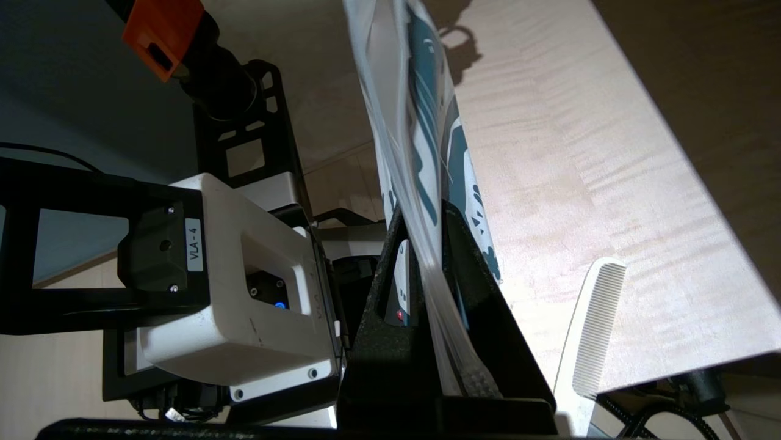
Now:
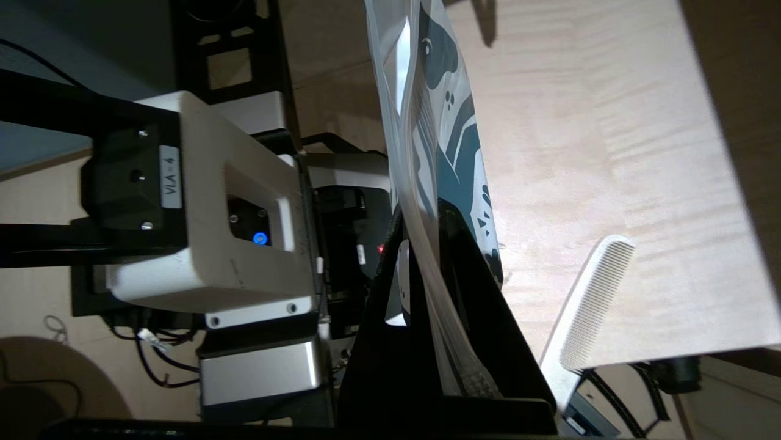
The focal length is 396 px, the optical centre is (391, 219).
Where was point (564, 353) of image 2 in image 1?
[576, 379]
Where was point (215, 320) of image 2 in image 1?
[239, 393]
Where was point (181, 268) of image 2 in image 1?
[204, 325]
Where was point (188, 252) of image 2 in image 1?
[210, 309]
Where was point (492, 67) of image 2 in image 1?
[470, 124]
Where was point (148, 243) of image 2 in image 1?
[175, 302]
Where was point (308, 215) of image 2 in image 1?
[323, 281]
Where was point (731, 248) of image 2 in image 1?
[719, 257]
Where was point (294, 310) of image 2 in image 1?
[315, 375]
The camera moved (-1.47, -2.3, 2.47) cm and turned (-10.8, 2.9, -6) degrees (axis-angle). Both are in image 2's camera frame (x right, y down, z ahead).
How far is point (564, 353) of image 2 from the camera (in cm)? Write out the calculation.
In image 1: (576, 379)
Lens distortion: small
Without the rotation = (576, 379) rotated by (10.8, -2.9, 6) degrees = (530, 311)
Shift in y = 311 − 353 = -42 px
Pixels from centre = 311 − 219 = 92 px
Depth = (focal length × move down − pixels from centre × move ahead) ÷ shift = (396 × (-2.3) − 92 × 2.47) ÷ (-42) = (-910.8 − 227.24) ÷ (-42) = -1138.04 ÷ (-42) = 27.1 cm
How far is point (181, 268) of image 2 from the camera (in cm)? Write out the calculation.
In image 1: (204, 325)
Lens distortion: small
Without the rotation = (204, 325) rotated by (10.8, -2.9, 6) degrees = (178, 229)
Shift in y = 229 − 268 = -39 px
Pixels from centre = 229 − 219 = 10 px
Depth = (focal length × move down − pixels from centre × move ahead) ÷ shift = (396 × (-2.3) − 10 × 2.47) ÷ (-39) = (-910.8 − 24.7) ÷ (-39) = -935.5 ÷ (-39) = 24.0 cm
